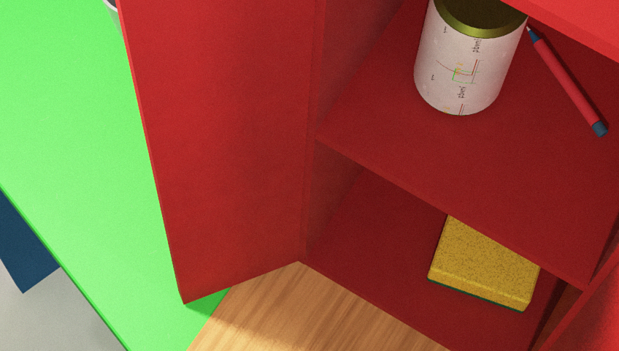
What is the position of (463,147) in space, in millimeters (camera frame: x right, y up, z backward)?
(112, 20, -890)

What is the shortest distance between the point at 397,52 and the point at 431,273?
0.906 feet

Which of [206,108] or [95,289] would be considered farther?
[95,289]

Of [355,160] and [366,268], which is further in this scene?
[366,268]

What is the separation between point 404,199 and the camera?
117.6 centimetres

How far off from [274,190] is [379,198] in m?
0.225

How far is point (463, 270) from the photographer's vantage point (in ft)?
3.654

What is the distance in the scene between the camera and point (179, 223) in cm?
95.5

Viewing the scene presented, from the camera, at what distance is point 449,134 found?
0.894 m

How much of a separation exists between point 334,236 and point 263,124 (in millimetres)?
323

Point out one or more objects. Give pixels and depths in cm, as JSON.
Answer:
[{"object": "can", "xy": [466, 53], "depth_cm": 81.2}]

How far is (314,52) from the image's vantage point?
787 mm

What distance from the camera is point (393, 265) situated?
45.27 inches

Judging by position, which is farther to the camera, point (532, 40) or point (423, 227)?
point (423, 227)

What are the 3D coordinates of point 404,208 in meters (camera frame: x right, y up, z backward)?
(0.091, -0.031, -1.173)

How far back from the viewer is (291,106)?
0.846 meters

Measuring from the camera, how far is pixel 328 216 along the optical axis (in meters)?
1.139

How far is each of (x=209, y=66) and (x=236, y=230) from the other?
0.294m
